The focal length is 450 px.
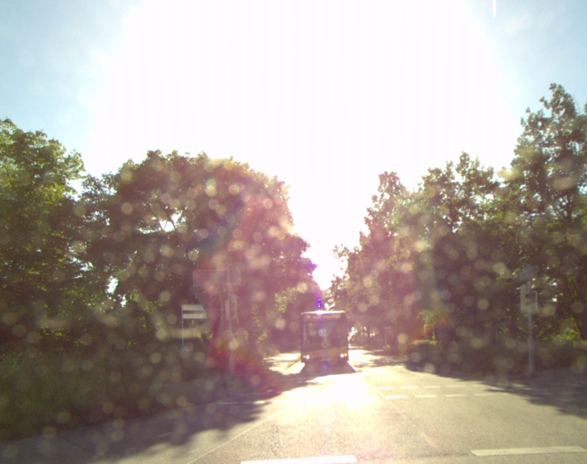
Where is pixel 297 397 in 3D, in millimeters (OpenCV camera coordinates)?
(112, 4523, 11785)

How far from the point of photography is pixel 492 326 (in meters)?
44.4

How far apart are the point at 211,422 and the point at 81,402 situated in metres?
2.39

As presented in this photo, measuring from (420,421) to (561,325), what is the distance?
37.9m

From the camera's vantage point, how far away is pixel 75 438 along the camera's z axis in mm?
7872

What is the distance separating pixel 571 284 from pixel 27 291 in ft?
125

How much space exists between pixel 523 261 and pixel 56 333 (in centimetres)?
2800

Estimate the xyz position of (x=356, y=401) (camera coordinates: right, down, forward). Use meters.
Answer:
(1.56, 4.07, 10.29)

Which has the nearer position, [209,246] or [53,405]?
[53,405]

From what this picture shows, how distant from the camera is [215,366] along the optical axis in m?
19.5

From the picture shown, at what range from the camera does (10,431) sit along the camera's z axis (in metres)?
7.44

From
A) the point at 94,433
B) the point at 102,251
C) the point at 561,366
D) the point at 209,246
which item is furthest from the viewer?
the point at 209,246

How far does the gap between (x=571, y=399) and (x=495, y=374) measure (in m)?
5.67

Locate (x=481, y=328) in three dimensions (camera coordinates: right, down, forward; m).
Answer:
(19.98, 9.94, 45.24)

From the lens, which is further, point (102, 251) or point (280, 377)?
point (102, 251)

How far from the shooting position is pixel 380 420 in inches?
306

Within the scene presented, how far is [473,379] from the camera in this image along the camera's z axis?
14684 millimetres

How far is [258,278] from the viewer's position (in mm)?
24354

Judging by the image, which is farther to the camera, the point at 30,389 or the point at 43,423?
the point at 30,389

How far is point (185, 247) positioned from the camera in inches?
921

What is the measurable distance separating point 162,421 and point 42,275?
14.5 m

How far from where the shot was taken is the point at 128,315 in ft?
65.5

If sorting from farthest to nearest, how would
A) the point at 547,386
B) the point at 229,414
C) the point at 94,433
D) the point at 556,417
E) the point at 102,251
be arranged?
the point at 102,251
the point at 547,386
the point at 229,414
the point at 94,433
the point at 556,417
